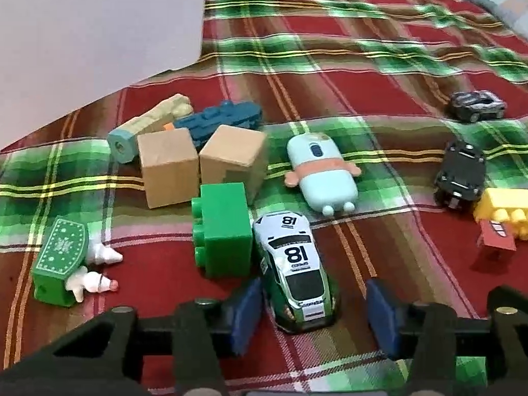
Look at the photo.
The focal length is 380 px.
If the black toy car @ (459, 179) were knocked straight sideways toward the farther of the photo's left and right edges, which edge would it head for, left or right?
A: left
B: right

A: left

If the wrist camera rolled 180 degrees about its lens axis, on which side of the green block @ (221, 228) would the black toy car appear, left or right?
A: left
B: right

A: left

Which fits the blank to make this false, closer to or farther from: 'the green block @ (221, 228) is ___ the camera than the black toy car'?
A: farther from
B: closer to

A: farther from

